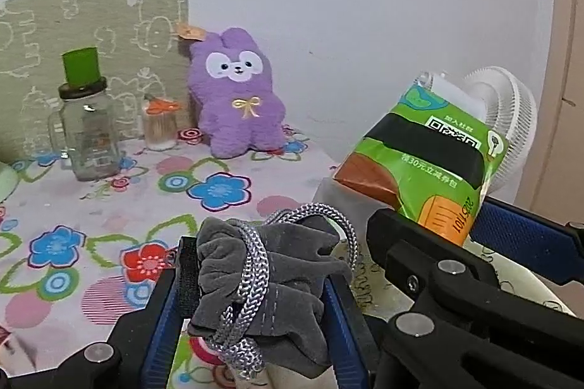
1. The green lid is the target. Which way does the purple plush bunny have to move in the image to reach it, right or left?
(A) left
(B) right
A
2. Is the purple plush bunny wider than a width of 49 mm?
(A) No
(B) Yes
B
